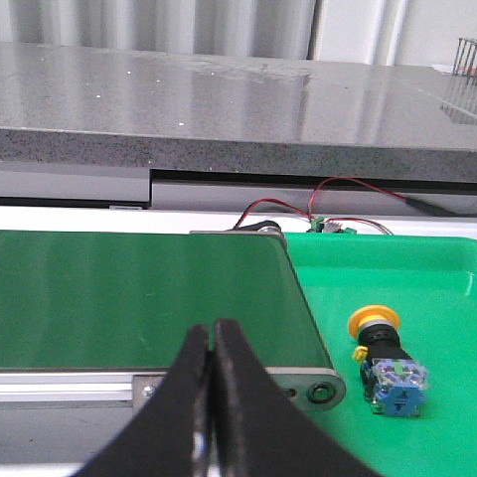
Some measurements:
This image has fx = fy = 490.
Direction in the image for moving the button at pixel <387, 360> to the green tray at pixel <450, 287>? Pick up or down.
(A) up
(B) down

A

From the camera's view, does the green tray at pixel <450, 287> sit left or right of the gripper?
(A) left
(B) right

B

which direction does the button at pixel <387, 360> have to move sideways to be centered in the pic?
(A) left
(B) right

A

